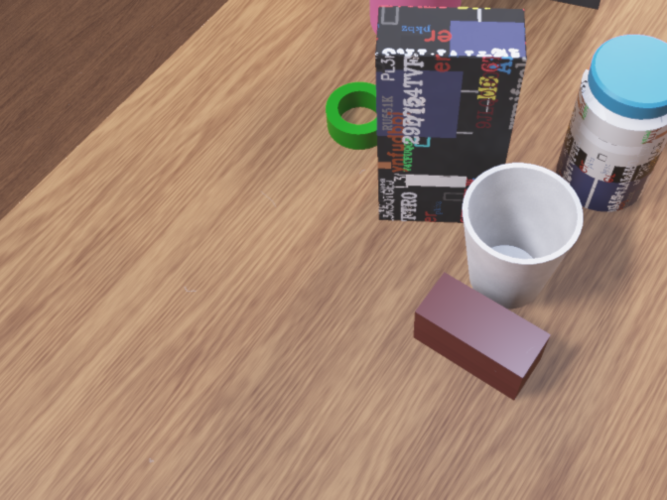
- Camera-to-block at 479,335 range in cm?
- 49.8 cm
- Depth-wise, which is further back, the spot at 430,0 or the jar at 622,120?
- the spot at 430,0
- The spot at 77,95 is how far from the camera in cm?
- 188.5 cm
